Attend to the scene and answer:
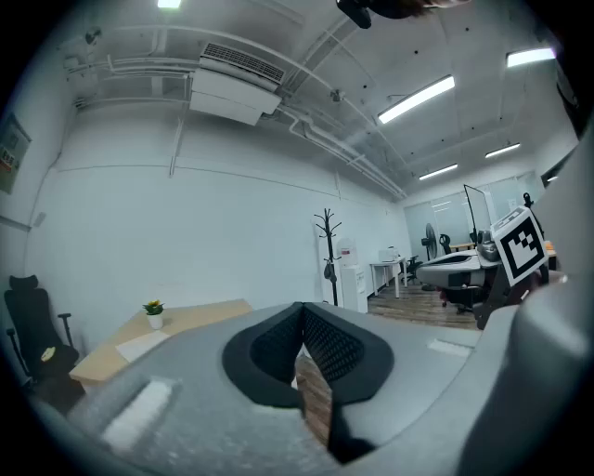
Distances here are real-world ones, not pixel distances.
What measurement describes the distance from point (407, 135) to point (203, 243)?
432.6cm

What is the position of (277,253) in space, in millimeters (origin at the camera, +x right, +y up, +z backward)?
(-257, -220, -1639)

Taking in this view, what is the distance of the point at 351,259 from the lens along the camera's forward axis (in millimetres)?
2107

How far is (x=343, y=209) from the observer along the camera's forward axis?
252.6 cm

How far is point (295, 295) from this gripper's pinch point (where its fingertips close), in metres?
1.723

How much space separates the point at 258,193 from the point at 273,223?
1.316 ft

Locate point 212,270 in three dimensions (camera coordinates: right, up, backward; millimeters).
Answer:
(-845, -341, -1205)

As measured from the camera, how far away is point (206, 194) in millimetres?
1263

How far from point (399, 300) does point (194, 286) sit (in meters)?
3.189

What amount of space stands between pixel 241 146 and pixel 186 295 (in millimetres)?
1807

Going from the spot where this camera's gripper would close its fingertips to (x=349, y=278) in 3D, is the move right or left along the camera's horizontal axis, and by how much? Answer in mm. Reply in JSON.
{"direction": "right", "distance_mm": 756}

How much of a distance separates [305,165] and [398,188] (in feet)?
9.996

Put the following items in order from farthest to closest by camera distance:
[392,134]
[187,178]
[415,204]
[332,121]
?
[415,204] > [392,134] > [332,121] > [187,178]

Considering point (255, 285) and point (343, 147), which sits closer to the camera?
point (255, 285)

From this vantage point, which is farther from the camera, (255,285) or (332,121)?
(332,121)

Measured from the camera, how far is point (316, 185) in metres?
2.221

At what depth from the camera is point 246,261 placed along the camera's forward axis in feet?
4.629

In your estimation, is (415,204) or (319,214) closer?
(319,214)

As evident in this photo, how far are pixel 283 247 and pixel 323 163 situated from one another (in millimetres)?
1798

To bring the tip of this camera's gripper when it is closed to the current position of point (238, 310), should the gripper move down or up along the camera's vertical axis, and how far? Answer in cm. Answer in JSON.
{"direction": "down", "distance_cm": 54.0}

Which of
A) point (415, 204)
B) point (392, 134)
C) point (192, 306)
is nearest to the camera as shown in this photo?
point (192, 306)

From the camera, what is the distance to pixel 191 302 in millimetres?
1043

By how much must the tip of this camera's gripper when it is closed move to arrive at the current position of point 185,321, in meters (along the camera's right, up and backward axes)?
(-0.787, -0.536, -0.597)

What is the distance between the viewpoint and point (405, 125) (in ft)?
6.860

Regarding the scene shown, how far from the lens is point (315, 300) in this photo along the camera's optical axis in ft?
6.054

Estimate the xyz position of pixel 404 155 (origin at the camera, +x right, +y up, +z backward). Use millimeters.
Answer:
(2941, 2228, -3095)

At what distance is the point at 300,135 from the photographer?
169.5cm
